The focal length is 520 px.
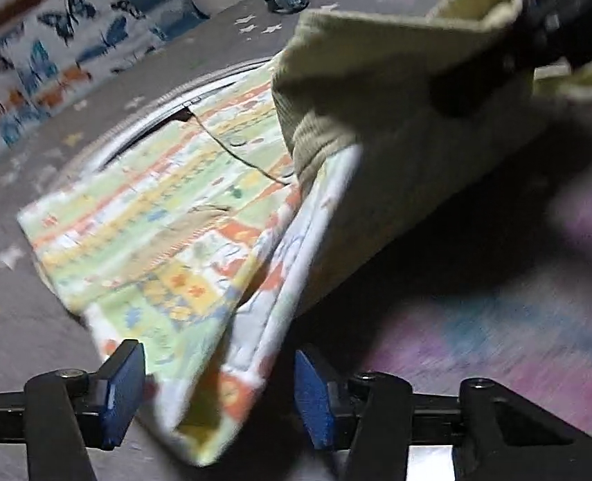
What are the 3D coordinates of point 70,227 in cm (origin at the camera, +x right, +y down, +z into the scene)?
(-16.0, -0.9, 34.4)

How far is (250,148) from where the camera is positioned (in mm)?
346

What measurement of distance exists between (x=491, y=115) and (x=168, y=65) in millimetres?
452

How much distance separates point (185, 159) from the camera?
0.366 m

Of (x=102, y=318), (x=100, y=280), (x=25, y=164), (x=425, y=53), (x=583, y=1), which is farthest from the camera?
(x=25, y=164)

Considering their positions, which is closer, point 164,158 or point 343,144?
point 343,144

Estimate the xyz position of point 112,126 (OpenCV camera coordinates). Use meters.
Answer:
(-0.177, -0.112, 0.472)

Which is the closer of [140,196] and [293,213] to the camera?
[293,213]

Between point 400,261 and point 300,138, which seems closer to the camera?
point 300,138

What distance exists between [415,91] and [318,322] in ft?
0.328

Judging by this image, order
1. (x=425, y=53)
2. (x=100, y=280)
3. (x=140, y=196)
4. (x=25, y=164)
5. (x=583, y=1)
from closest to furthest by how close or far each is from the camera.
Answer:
(x=583, y=1) → (x=425, y=53) → (x=100, y=280) → (x=140, y=196) → (x=25, y=164)

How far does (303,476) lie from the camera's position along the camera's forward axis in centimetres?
16.2

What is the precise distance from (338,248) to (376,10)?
1.294 feet

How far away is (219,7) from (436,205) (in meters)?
2.071

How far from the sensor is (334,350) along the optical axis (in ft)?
0.657

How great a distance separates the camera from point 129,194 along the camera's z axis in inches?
13.96

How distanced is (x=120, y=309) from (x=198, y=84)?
29.8 centimetres

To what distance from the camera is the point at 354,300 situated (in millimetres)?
217

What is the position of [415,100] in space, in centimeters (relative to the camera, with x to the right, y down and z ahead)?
(4.4, -4.9, 17.8)

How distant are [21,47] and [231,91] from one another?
166.4 centimetres

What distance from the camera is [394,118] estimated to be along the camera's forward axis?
0.177 metres

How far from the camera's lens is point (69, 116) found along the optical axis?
1.800 feet

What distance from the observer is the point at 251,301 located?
15.7 centimetres
